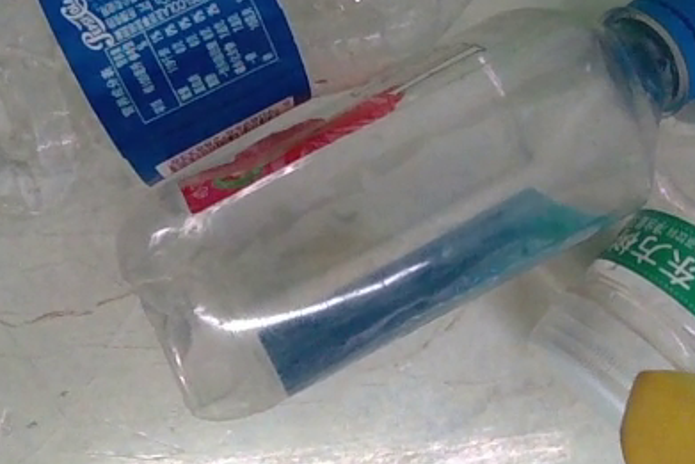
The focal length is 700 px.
Sliding the blue-label bottle at (162, 31) straight sideways out of the frame, which way is the shorter trip, left or right?
A: right
B: left
B

If the camera swivels sideways, in which direction, left or right, does the blue-label bottle at (162, 31) get centred before it is lost?
A: left
B: right
A

